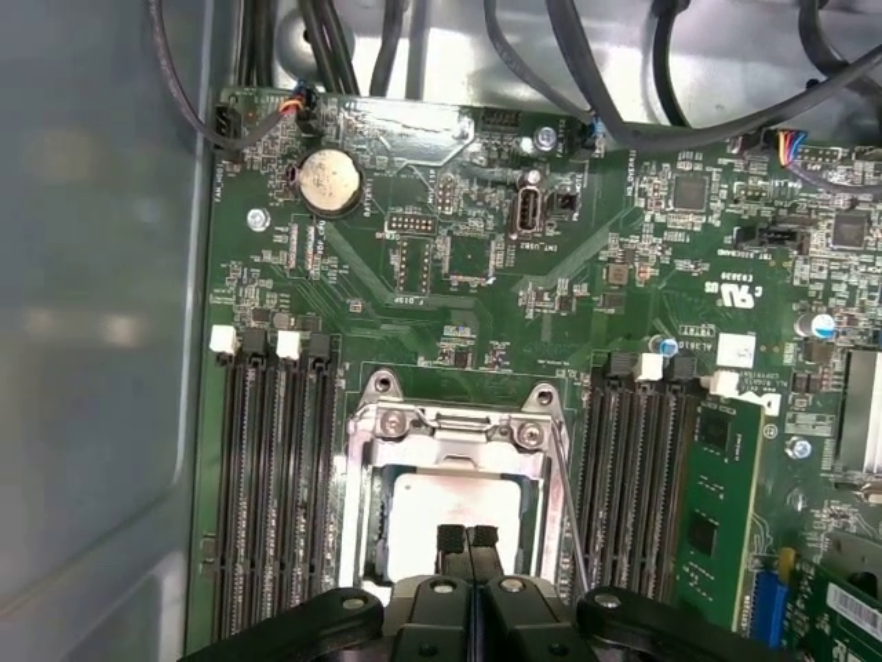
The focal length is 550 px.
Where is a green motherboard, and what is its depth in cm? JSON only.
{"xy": [476, 255], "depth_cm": 18.7}
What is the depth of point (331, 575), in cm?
19.0
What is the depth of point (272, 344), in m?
0.18
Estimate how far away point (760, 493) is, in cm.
19.3
